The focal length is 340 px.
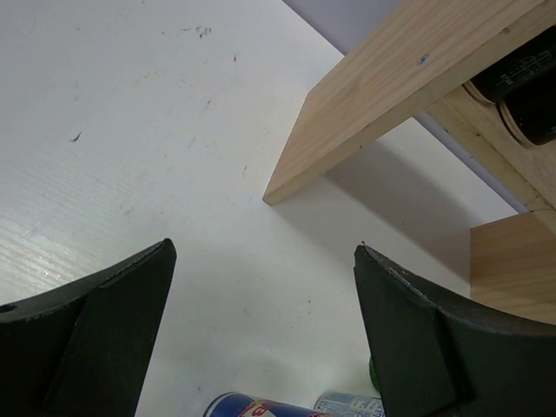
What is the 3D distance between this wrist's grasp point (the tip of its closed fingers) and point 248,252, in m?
0.204

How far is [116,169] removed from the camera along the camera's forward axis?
30.7cm

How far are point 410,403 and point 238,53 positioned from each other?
43.8cm

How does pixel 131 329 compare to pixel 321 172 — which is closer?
pixel 131 329

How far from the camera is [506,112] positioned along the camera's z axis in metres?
0.258

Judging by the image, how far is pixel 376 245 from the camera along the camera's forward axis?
0.456 metres

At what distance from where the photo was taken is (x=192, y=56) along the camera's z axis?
1.292ft

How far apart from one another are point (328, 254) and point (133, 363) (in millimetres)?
317

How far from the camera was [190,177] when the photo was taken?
343 mm

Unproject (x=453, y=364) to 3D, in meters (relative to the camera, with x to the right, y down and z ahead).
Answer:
(0.035, 0.030, 0.066)

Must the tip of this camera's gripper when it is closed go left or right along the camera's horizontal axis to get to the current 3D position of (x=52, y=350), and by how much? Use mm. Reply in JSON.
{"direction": "left", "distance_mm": 41}

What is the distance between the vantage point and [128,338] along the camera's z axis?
10.5 cm

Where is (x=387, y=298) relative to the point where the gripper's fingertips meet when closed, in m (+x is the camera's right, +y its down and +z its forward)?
(0.040, 0.010, -0.043)

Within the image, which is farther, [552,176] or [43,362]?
[552,176]

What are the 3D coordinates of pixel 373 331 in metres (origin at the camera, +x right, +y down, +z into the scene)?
(0.034, 0.042, 0.119)

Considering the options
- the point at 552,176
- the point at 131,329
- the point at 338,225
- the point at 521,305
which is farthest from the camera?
the point at 521,305

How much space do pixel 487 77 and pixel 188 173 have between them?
0.265 m

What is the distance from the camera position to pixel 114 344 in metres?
0.096

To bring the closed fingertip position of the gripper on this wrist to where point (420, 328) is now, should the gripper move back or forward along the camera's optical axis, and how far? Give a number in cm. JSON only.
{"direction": "back", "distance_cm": 6.8}

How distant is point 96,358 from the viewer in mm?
87

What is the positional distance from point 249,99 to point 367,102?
180mm

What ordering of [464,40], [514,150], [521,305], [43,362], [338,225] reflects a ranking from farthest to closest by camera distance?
1. [521,305]
2. [338,225]
3. [514,150]
4. [464,40]
5. [43,362]

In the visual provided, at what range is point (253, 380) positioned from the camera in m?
0.310

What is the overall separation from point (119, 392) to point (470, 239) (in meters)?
0.620

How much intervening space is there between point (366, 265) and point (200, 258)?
8.63 inches

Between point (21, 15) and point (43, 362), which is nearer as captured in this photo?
point (43, 362)

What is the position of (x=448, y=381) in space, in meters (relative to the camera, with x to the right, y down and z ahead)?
(0.035, 0.034, 0.068)
